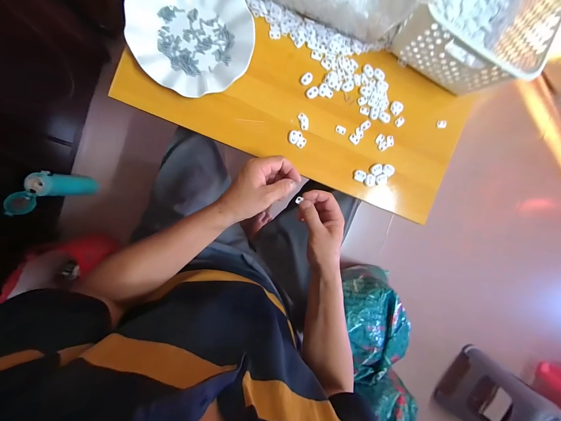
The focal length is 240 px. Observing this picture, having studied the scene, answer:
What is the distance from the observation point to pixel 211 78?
0.38 m

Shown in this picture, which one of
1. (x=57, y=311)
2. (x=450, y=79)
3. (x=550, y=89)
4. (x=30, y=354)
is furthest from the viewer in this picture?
(x=550, y=89)

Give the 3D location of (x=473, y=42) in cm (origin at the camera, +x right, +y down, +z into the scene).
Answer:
(32.8, -28.6, 40.2)

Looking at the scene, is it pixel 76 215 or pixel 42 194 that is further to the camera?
pixel 76 215

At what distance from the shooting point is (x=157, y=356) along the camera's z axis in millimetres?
226

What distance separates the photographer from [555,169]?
1.19 meters

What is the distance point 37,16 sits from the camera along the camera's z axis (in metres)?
0.56

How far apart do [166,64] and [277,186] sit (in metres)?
0.26

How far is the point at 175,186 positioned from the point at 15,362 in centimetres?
34.8

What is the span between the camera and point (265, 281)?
1.592 feet

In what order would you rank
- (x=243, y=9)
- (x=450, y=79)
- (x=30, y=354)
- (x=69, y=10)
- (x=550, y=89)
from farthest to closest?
(x=550, y=89)
(x=69, y=10)
(x=450, y=79)
(x=243, y=9)
(x=30, y=354)

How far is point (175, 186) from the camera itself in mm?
491

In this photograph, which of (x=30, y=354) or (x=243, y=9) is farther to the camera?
(x=243, y=9)

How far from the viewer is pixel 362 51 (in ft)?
1.36

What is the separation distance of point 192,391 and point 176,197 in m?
0.37

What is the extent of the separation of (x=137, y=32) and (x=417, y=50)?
0.44 meters

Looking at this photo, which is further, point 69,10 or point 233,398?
point 69,10

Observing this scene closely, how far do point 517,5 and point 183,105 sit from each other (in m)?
0.59

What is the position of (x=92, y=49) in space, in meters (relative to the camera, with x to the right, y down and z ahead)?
(-0.554, -0.473, 0.693)

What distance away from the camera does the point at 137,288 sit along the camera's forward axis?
343 millimetres

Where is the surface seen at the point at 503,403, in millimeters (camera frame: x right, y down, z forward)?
(1113, 964, 1177)

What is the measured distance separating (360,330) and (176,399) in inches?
25.45

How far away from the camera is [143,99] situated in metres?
0.37
